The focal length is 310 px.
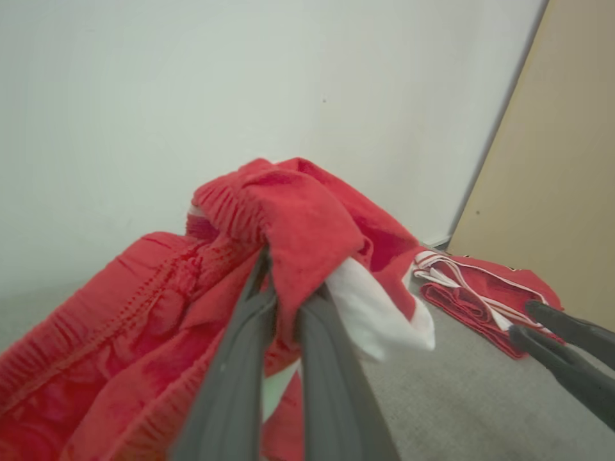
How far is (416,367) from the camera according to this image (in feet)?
0.95

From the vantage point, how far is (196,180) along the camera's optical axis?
494 millimetres

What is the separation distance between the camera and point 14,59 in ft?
0.97

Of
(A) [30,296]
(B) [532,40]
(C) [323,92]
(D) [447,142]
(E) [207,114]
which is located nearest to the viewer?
(A) [30,296]

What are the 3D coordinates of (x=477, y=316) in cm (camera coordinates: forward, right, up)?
(36.7, 19.4, -9.9)

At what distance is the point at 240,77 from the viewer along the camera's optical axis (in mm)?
483

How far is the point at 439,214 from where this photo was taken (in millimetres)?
1153

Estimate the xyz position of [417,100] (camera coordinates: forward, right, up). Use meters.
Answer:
(0.800, 0.267, 0.320)

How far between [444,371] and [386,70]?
618mm

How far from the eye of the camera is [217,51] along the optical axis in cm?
44.4

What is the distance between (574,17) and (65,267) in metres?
1.31

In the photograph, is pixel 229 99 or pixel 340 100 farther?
pixel 340 100

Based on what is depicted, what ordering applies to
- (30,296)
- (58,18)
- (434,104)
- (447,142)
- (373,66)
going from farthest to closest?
(447,142)
(434,104)
(373,66)
(58,18)
(30,296)

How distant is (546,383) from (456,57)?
810 mm

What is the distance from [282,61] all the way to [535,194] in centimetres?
88.8

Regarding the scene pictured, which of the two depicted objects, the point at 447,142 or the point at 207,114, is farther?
the point at 447,142

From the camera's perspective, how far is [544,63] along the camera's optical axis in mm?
933

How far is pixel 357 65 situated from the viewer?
0.63 m

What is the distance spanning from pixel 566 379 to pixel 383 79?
668 mm

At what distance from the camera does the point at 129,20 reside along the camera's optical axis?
0.36 meters

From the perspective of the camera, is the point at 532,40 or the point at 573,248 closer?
the point at 573,248

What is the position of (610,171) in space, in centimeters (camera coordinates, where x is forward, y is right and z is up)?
(85.1, 78.7, 15.4)

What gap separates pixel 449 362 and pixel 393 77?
61.6 cm
